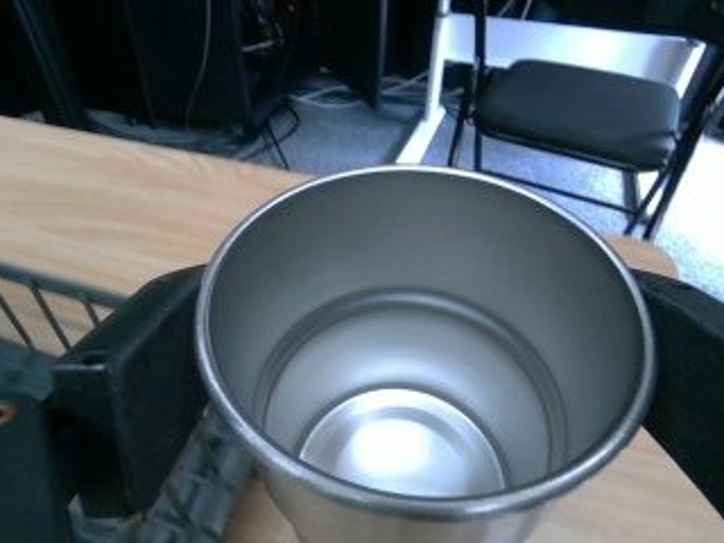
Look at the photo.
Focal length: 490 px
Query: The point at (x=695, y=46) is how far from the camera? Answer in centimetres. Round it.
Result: 135 centimetres
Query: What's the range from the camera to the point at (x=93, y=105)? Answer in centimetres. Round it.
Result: 157 centimetres
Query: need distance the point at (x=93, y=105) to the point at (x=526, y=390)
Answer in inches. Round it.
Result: 71 inches
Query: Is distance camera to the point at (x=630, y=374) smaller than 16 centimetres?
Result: yes
